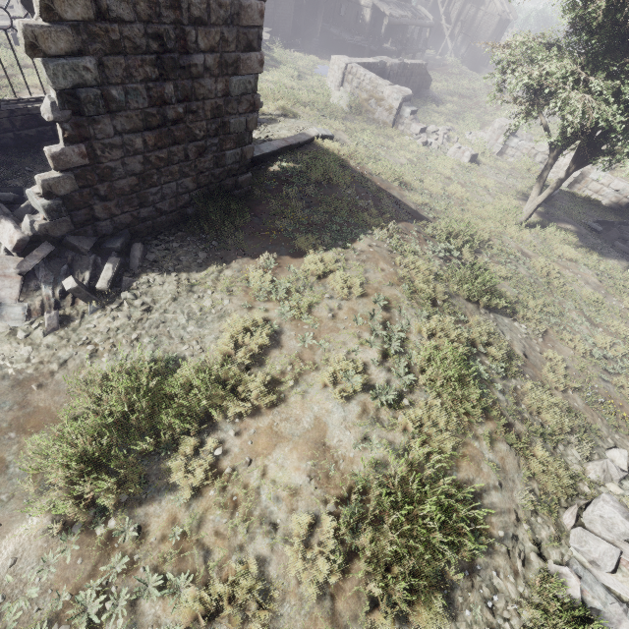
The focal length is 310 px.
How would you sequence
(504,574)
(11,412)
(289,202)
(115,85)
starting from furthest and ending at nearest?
(289,202) → (115,85) → (11,412) → (504,574)

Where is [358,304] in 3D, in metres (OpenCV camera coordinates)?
(0.93, -0.22, 6.65)

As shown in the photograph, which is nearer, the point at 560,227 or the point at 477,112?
the point at 560,227

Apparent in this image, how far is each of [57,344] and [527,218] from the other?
15.9m

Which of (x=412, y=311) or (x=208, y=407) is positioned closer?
(x=208, y=407)

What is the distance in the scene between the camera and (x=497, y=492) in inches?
176

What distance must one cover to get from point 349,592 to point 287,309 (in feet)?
15.0

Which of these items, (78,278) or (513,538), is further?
(78,278)

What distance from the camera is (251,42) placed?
6812 millimetres

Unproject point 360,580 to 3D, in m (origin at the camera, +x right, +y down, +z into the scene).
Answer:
(0.54, 3.16, 3.74)

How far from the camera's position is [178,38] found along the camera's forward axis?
5.69 meters

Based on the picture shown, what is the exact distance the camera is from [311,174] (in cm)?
1087

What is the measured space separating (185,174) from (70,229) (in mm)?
2797

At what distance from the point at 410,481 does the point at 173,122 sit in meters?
7.96

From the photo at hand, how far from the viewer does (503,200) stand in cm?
1474

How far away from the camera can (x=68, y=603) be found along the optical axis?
3518mm

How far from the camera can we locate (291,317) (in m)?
6.52

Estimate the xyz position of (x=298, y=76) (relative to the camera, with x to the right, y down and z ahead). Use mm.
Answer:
(-1231, -18093, 23875)

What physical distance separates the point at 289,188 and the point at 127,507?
8.84 meters

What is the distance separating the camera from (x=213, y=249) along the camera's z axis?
8086 mm

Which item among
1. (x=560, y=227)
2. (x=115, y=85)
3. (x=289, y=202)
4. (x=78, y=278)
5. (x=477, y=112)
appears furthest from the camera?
(x=477, y=112)

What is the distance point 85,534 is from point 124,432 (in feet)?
4.04

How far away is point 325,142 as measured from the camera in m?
12.5
